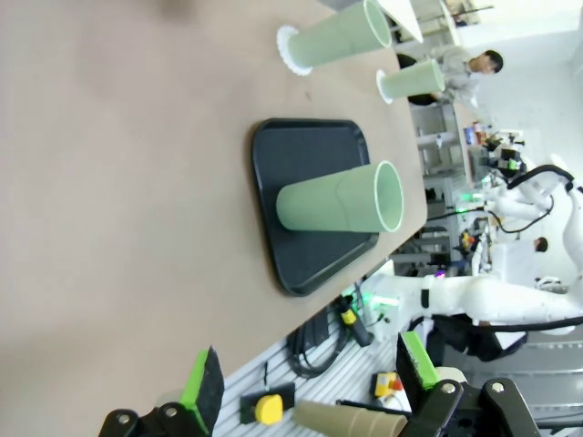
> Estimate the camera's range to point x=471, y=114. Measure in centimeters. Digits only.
223.3
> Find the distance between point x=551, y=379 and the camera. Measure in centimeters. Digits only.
249.3
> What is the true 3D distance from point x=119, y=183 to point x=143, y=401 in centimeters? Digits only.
22.6
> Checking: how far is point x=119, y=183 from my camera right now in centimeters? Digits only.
29.4
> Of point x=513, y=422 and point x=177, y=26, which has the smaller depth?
point x=513, y=422
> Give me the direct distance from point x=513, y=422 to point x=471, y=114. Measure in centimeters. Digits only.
270.5
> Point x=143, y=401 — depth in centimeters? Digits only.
28.8
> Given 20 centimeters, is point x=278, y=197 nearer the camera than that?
no
